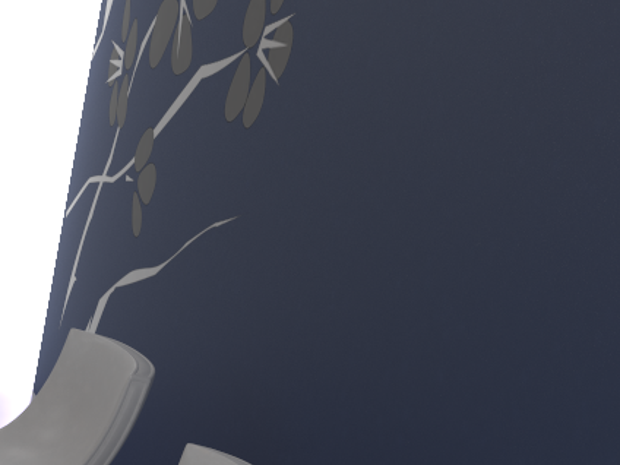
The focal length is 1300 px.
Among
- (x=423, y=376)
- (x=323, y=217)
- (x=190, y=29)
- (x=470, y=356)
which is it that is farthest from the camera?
(x=190, y=29)

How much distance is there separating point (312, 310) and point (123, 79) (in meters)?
2.37

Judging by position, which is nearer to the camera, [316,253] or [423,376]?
[423,376]

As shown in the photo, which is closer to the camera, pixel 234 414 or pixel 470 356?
pixel 470 356

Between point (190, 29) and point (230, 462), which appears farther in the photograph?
point (190, 29)

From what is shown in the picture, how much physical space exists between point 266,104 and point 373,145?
78 centimetres

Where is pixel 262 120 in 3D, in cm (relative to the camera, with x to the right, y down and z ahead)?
(-14, -33, 386)

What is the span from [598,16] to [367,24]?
102 centimetres

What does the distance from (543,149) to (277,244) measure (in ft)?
4.33

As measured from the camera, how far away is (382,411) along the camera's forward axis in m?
2.90

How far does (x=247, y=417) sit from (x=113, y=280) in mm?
1633

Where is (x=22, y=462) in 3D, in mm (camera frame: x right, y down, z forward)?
(-740, 599, 3521)

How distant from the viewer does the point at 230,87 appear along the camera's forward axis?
417cm

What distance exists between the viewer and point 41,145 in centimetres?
630

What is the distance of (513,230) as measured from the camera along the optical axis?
2.49 meters

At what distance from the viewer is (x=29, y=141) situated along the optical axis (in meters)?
6.28

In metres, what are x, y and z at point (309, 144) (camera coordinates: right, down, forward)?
(0.00, -0.24, 3.50)

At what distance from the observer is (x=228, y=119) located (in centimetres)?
414

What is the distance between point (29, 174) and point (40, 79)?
0.45 metres

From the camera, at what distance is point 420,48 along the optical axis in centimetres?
296

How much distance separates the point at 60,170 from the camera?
6347 millimetres

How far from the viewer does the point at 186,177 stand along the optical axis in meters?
4.47

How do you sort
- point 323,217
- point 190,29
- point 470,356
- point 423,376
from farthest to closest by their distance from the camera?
point 190,29 > point 323,217 > point 423,376 > point 470,356
